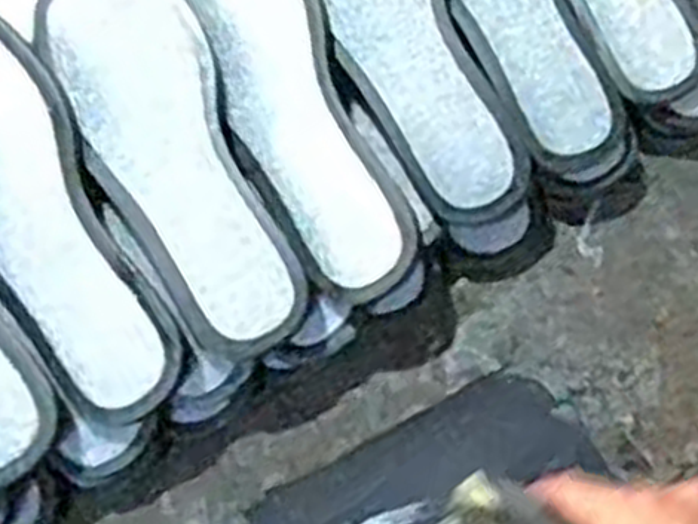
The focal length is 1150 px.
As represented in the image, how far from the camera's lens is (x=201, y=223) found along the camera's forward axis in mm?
609

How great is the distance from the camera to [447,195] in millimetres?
622

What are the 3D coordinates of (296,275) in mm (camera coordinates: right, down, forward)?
(-26, 6, 599)

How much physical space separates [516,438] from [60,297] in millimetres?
242

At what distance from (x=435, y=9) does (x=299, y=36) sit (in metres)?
0.082

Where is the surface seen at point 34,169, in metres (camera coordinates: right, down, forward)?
(-0.162, -0.049, 0.620)

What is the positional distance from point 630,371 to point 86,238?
294 mm

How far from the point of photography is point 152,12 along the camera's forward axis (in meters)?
0.638

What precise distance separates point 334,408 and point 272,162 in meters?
0.136

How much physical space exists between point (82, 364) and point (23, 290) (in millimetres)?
50

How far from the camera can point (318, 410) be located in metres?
0.635

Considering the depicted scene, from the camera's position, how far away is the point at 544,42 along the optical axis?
639 millimetres

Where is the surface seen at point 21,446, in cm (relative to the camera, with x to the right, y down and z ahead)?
(-15.5, 8.7, 58.1)

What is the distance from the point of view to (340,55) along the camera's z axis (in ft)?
2.076

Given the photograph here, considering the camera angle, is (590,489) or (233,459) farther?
(233,459)

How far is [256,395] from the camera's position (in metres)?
0.630

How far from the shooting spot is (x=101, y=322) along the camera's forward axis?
59.8cm

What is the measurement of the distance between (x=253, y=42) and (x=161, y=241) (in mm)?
119

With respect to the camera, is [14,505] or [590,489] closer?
[590,489]

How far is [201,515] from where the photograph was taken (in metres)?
0.612

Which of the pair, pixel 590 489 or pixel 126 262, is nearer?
pixel 590 489
